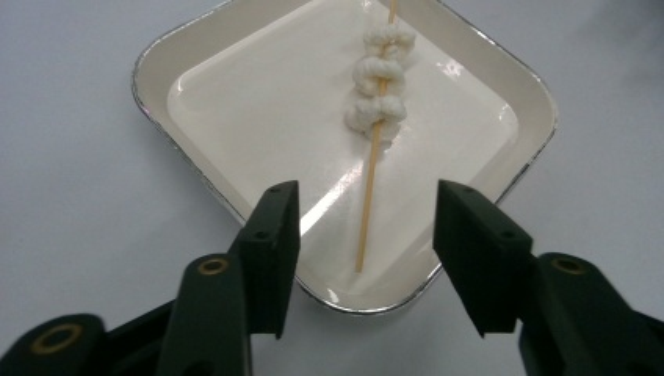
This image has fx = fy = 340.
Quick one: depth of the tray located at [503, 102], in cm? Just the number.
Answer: 17.7
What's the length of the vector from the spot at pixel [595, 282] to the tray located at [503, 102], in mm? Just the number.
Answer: 138
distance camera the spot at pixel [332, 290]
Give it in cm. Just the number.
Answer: 12.9
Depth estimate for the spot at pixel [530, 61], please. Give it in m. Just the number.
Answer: 0.196
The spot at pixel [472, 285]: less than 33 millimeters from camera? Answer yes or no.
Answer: no
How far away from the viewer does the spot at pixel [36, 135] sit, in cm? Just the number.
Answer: 14.4
